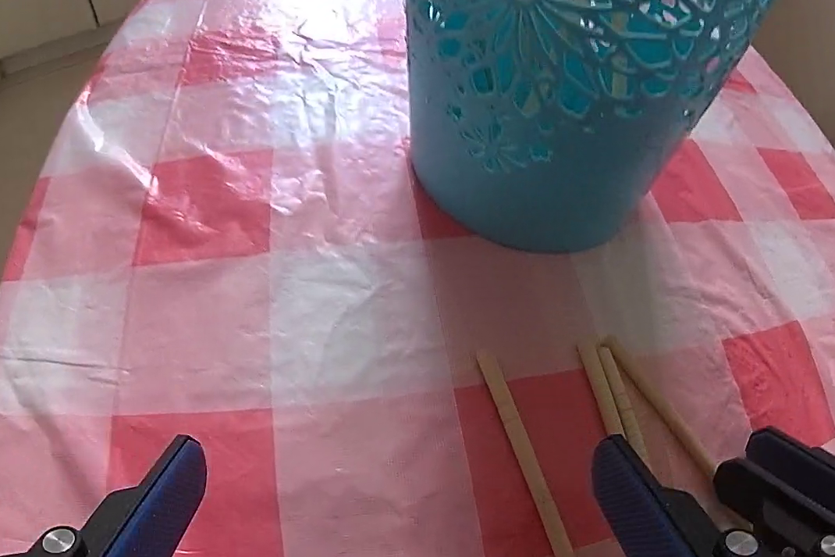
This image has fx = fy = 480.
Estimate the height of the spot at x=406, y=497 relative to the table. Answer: 0.0 centimetres
